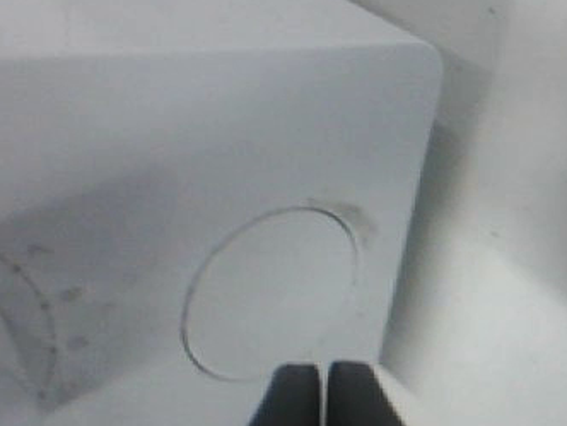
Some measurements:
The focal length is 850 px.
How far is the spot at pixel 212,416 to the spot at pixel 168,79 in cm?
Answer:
6.7
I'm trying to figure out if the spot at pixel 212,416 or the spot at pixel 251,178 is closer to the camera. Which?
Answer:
spot at pixel 251,178
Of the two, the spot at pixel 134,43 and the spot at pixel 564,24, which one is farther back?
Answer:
spot at pixel 564,24
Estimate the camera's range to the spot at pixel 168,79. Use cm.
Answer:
12.0
